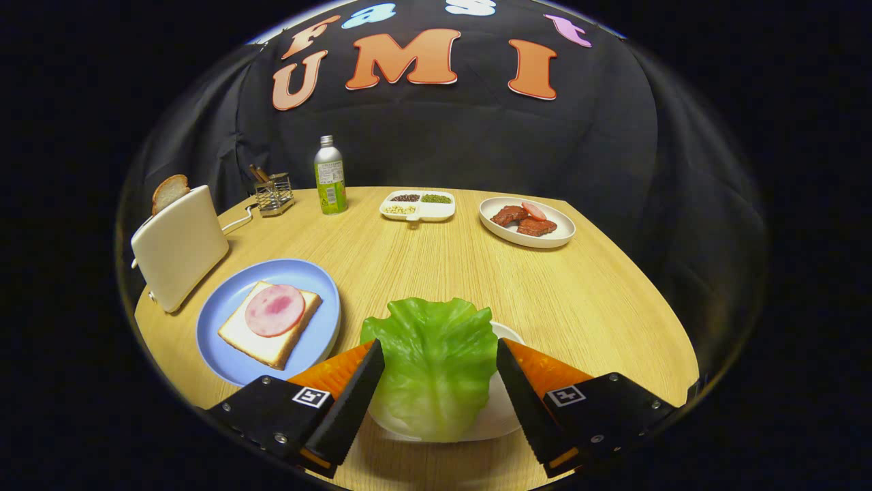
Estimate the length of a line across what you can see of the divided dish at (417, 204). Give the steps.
Physical size: about 17.0 cm
Edges: (380, 205), (456, 205)
Size in the image = 456 - 380 = 76 px
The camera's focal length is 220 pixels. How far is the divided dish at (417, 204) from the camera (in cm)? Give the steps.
Distance = focal length * physical size / size in the image = 220 * 17.0 / 76 = 49.2 cm
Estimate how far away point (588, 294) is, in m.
0.27
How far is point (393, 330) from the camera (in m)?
0.16
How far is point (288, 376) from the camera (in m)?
0.14
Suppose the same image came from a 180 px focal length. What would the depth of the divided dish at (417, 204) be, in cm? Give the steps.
Distance = focal length * physical size / size in the image = 180 * 17.0 / 76 = 40.3 cm
